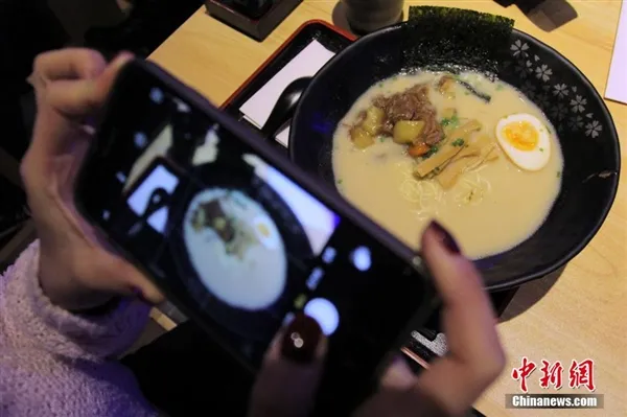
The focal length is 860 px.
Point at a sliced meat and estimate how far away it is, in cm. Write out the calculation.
Location: (412, 112)
Edges: (378, 96), (443, 132)
Size in the image = sqrt((443 - 378)**2 + (132 - 96)**2) = 74 px
Physical size ~ 5.8 cm
Depth = focal length * physical size / size in the image = 860 * 5.8 / 74 = 67.4 cm
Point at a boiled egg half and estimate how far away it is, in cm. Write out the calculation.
Location: (525, 140)
Edges: (505, 117), (544, 165)
Size in the image = sqrt((544 - 505)**2 + (165 - 117)**2) = 62 px
Physical size ~ 4.8 cm
Depth = focal length * physical size / size in the image = 860 * 4.8 / 62 = 66.6 cm
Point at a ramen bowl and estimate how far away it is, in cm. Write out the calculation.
Location: (537, 86)
Edges: (315, 76), (616, 189)
Size in the image = sqrt((616 - 315)**2 + (189 - 76)**2) = 322 px
Physical size ~ 23.9 cm
Depth = focal length * physical size / size in the image = 860 * 23.9 / 322 = 63.8 cm
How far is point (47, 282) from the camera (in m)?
0.562
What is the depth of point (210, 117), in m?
0.478
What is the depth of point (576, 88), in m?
0.634
